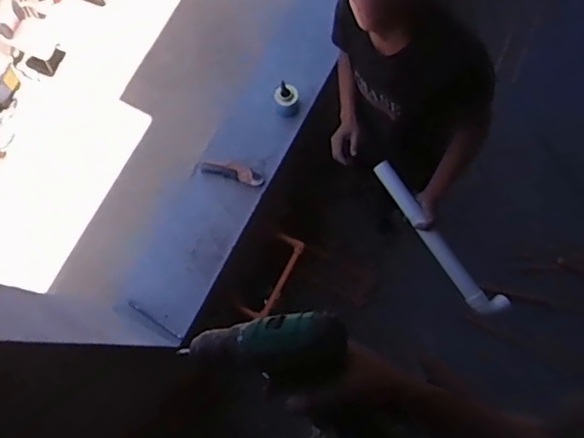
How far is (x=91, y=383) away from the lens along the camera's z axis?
2.955 ft

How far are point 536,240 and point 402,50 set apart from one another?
0.644 m

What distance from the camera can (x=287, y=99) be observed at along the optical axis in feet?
5.628

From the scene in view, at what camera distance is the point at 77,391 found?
888mm

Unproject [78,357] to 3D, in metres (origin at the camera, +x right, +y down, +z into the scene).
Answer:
(-0.345, 0.224, 0.893)

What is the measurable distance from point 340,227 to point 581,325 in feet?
3.095

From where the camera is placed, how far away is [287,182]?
7.313 ft

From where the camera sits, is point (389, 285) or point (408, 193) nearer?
point (408, 193)

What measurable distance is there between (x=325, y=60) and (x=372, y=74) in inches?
22.05

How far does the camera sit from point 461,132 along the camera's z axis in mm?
1305

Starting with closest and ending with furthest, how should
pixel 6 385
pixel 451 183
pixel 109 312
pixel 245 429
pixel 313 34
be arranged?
pixel 6 385, pixel 245 429, pixel 451 183, pixel 109 312, pixel 313 34

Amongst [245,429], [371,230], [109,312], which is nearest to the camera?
[245,429]

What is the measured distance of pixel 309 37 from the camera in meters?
2.006

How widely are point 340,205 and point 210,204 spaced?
679 millimetres

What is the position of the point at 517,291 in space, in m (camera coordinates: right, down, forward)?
(0.725, 0.232, 1.779)

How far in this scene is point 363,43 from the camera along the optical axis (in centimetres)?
136.5

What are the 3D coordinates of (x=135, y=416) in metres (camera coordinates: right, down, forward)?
(-0.259, 0.328, 0.916)

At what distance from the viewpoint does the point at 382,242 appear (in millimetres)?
2279

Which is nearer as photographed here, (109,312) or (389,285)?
(109,312)

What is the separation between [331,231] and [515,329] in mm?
796

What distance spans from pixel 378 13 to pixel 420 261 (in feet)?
4.220

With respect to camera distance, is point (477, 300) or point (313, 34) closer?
point (477, 300)

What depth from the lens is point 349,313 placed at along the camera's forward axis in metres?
2.492
